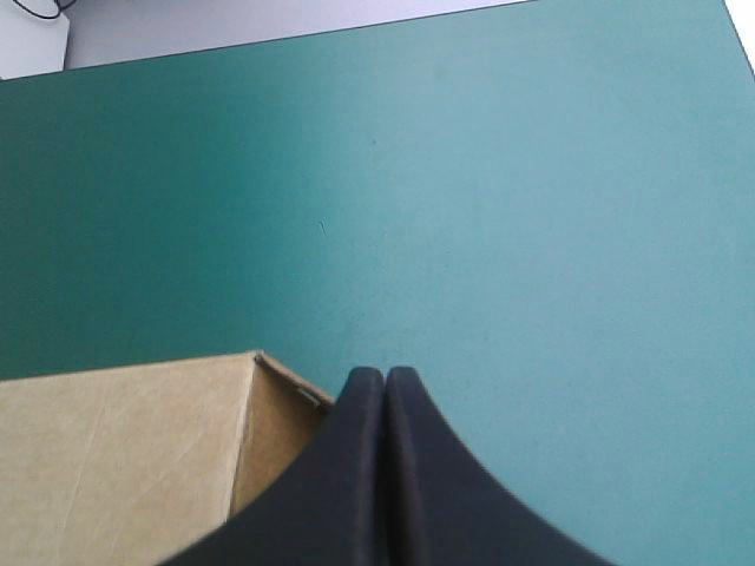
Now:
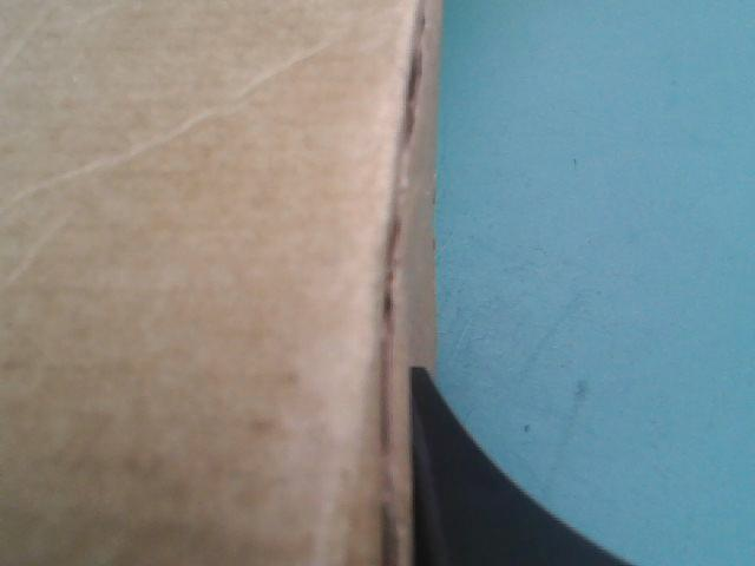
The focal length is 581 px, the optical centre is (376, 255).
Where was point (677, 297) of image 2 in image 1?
[418, 291]
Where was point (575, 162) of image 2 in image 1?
[321, 221]
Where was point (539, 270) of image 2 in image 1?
[316, 310]
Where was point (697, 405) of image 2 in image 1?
[453, 364]
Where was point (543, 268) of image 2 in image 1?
[318, 307]
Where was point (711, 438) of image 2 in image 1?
[469, 384]
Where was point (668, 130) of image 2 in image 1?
[379, 175]
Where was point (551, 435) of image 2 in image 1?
hidden
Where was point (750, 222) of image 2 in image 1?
[452, 219]
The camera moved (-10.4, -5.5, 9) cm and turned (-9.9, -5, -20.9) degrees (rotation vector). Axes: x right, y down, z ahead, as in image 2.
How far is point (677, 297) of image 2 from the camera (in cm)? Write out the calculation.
Same point in image 1: (418, 291)
Lens distortion: small
With the camera's turn undone = (418, 291) rotated by (9.9, 5, 20.9) degrees = (471, 214)
Disparity in x = 471 - 677 = -206 px
Pixels from centre = 471 - 376 = 95 px
Depth = (focal length × move right - pixels from centre × move ahead) / disparity = (581 × (-10.4) - 95 × 9) / (-206) = (-6042.4 - 855) / (-206) = -6897.4 / (-206) = 33.5 cm
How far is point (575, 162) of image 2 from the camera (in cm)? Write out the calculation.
Same point in image 1: (321, 221)
Lens distortion: small
With the camera's turn undone = (321, 221) rotated by (9.9, 5, 20.9) degrees = (405, 112)
Disparity in x = 405 - 575 = -170 px
Pixels from centre = 405 - 376 = 29 px
Depth = (focal length × move right - pixels from centre × move ahead) / disparity = (581 × (-10.4) - 29 × 9) / (-170) = (-6042.4 - 261) / (-170) = -6303.4 / (-170) = 37.1 cm
